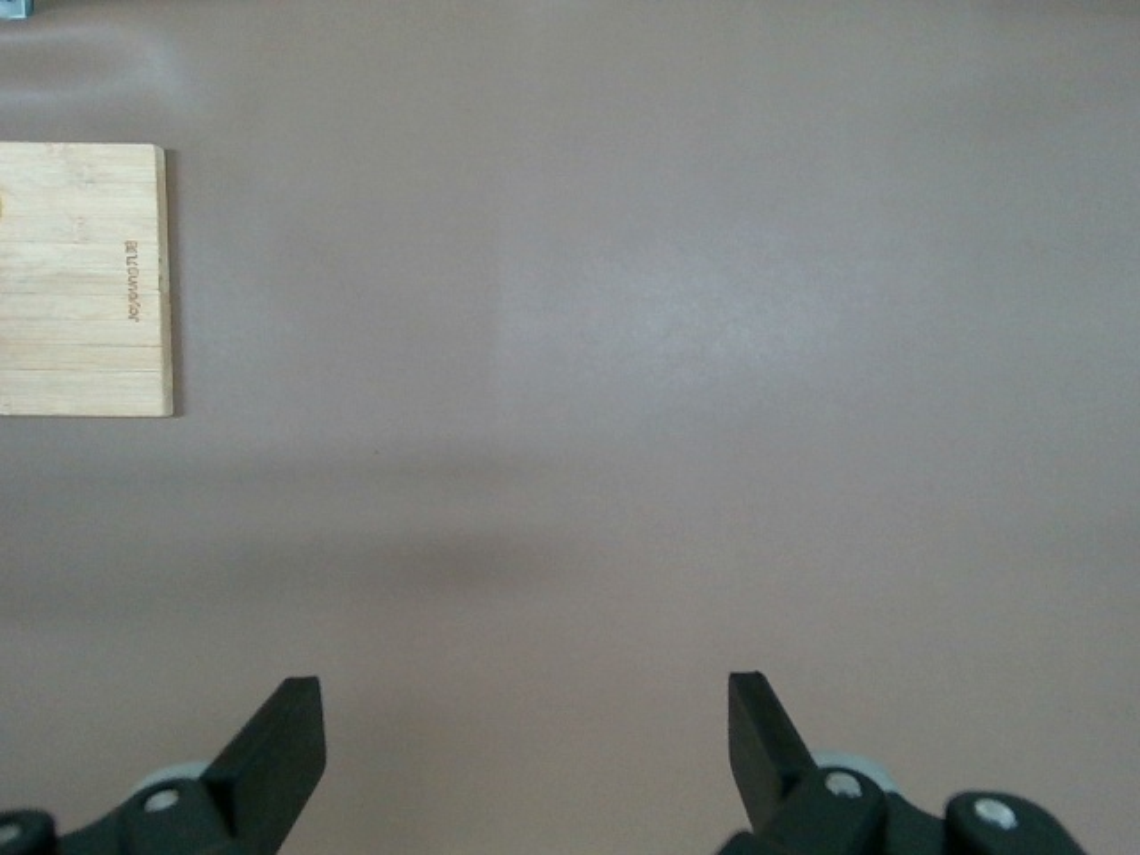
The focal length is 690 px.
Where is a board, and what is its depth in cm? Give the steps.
Position in the image: (84, 268)
Opposite edges: (86, 145), (86, 415)
Size in pixels = 415 - 145 = 270 px
Real size ~ 23.7 cm
Distance = focal length * real size / size in pixels = 690 * 23.7 / 270 = 60.6 cm
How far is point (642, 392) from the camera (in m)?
0.621
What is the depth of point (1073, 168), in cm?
60.0
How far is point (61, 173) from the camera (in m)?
0.596
